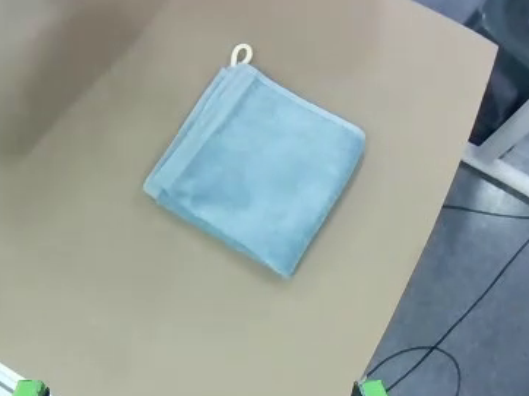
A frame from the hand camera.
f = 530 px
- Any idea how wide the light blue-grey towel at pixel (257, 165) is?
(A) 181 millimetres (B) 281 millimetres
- A
